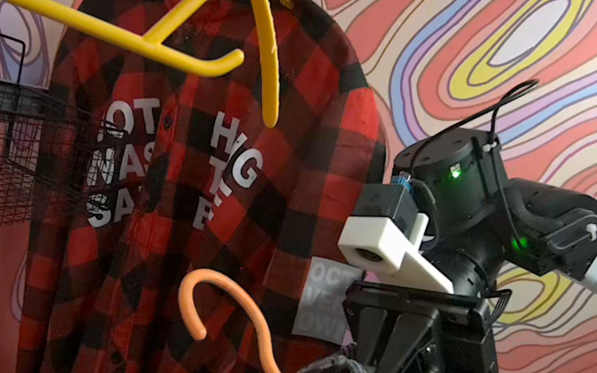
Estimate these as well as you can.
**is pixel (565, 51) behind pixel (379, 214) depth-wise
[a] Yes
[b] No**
[a]

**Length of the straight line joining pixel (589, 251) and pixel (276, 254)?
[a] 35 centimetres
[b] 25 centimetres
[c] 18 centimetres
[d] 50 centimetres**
[b]

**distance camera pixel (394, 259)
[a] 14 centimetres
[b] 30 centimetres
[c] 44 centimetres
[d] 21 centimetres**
[b]

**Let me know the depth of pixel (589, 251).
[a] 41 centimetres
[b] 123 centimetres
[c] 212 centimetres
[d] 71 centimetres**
[a]

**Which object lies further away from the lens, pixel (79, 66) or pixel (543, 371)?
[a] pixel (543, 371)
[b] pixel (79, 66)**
[a]

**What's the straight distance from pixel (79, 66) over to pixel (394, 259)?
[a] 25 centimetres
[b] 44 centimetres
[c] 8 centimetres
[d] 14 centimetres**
[b]

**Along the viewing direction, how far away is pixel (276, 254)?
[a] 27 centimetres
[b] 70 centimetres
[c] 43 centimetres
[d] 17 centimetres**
[c]

